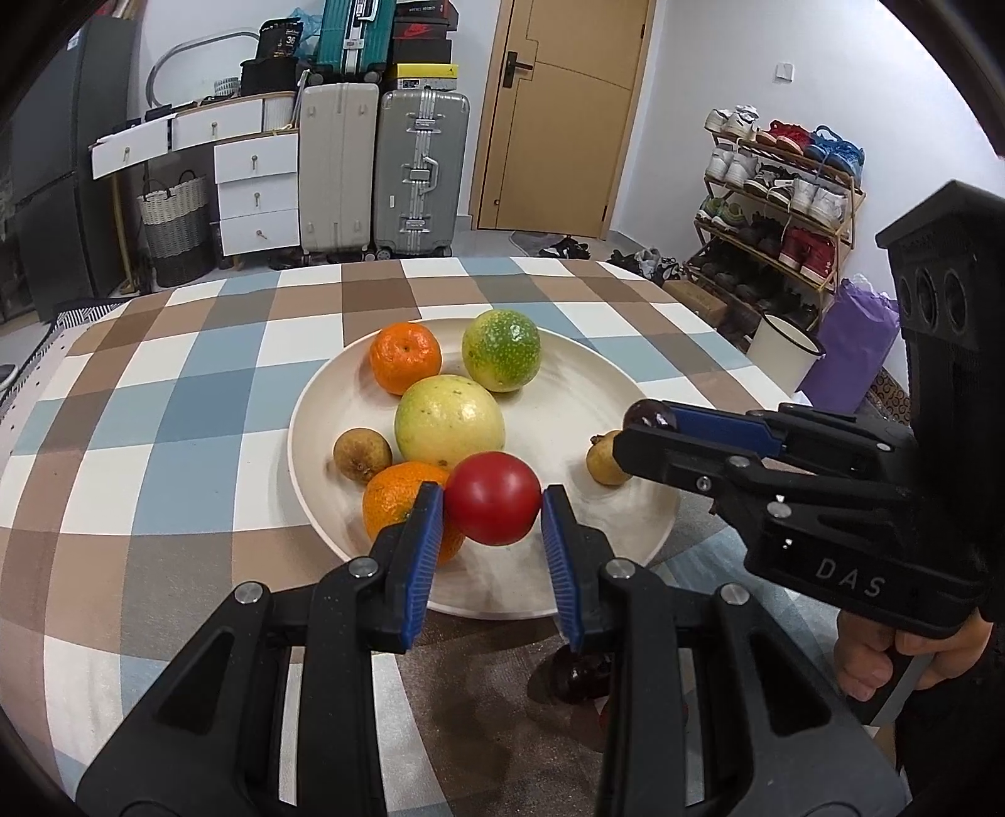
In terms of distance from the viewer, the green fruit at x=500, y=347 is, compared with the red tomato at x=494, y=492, farther.
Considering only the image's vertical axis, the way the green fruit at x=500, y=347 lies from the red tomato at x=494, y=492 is up.
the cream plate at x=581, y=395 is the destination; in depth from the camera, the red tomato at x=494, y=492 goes farther
